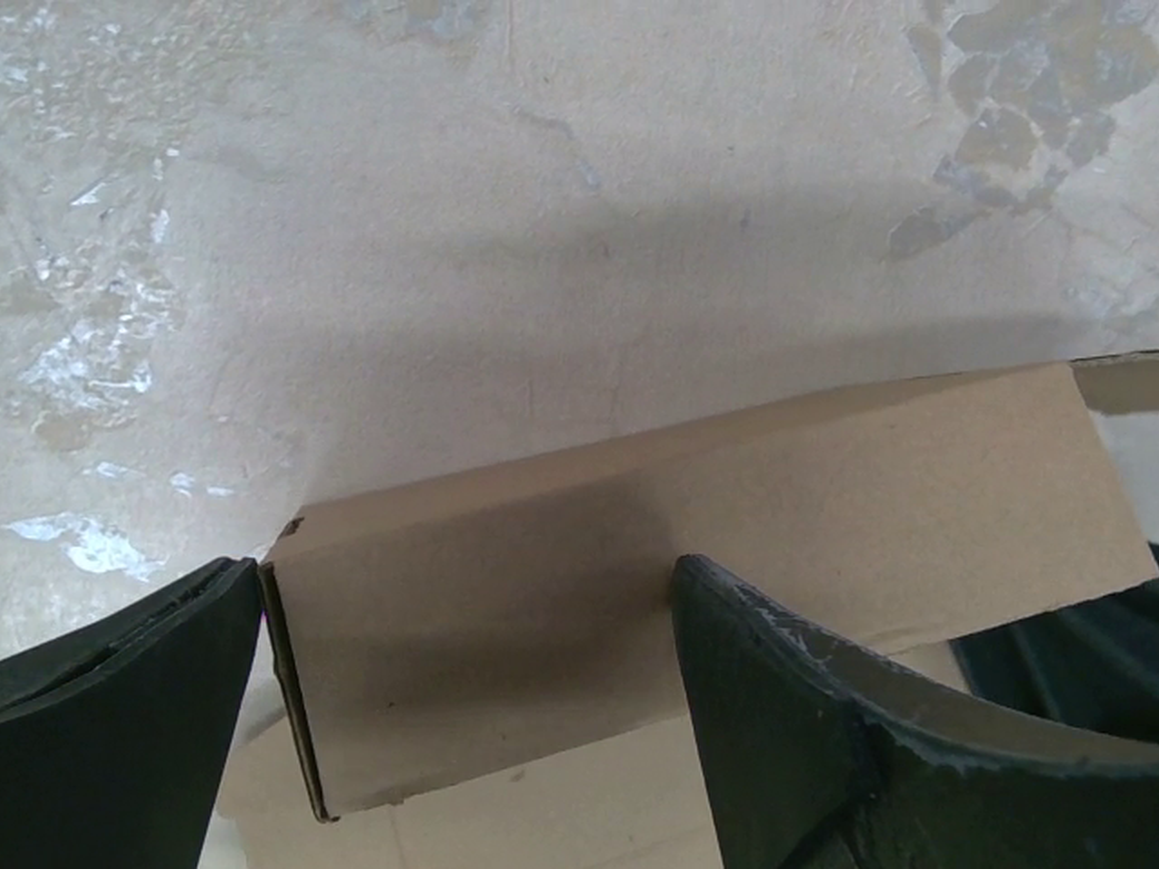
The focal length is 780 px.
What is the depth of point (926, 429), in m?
0.162
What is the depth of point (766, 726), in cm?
9.8
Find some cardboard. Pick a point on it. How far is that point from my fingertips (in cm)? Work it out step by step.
Where the fingertips would meet: at (463, 573), depth ≈ 14.8 cm
Cardboard: at (911, 502), depth ≈ 16.0 cm
Forward = object depth - fingertip depth = 16.0 - 14.8 = 1.2 cm
Right of the fingertips ≈ 9.2 cm
Down from the fingertips ≈ -1.2 cm
Straight-line distance = sqrt(forward^2 + right^2 + down^2) = sqrt(1.2^2 + 9.2^2 + (-1.2)^2) = 9.4 cm
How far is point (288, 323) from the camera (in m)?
0.220
